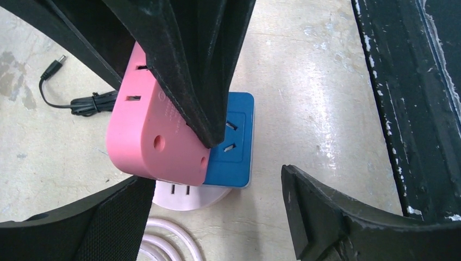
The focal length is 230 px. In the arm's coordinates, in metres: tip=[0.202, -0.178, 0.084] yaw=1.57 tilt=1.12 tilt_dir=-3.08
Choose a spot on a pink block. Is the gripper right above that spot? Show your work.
Pink block: pixel (157, 150)
Spot straight below the gripper: (221, 170)
Gap right in the image ≈ -0.012 m
Gap up in the image ≈ -0.001 m
Image right, in the arm's axes = (cos(yaw), sin(yaw)) = (cos(1.57), sin(1.57)) = (0.001, 1.000)
Image up, in the arm's axes = (-sin(yaw), cos(yaw)) = (-1.000, 0.001)
Move = gap right × image right + gap up × image up = -0.012 × (0.001, 1.000) + (-0.001) × (-1.000, 0.001) = (0.001, -0.012) m
Goal = tip + move = (0.202, -0.178) + (0.001, -0.012) = (0.203, -0.190) m
Distance to move = √(0.001² + (-0.012)²) = 0.012 m
Lined up (within 0.02 m)? 0.012 < 0.02, so yes
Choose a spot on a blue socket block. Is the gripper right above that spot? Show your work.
Blue socket block: pixel (229, 162)
Spot straight below the gripper: (221, 170)
Gap right in the image ≈ 0.007 m
Gap up in the image ≈ 0.002 m
Image right, in the arm's axes = (cos(yaw), sin(yaw)) = (cos(1.57), sin(1.57)) = (0.001, 1.000)
Image up, in the arm's axes = (-sin(yaw), cos(yaw)) = (-1.000, 0.001)
Move = gap right × image right + gap up × image up = 0.007 × (0.001, 1.000) + 0.002 × (-1.000, 0.001) = (-0.002, 0.007) m
Goal = tip + move = (0.202, -0.178) + (-0.002, 0.007) = (0.200, -0.171) m
Distance to move = √((-0.002)² + 0.007²) = 0.007 m
Lined up (within 0.02 m)? 0.007 < 0.02, so yes
